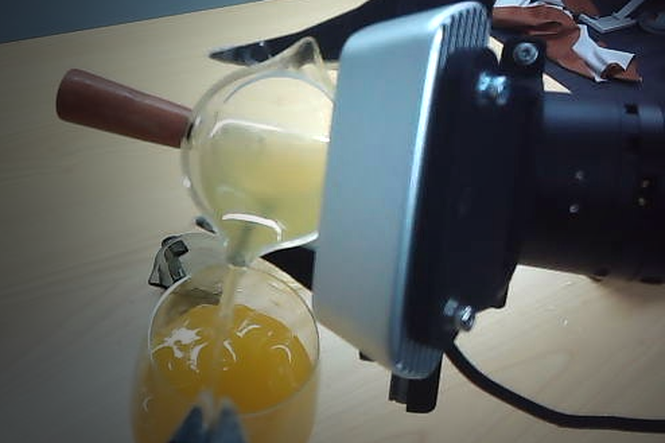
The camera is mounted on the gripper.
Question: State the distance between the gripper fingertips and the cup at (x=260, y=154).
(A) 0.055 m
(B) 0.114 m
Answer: B

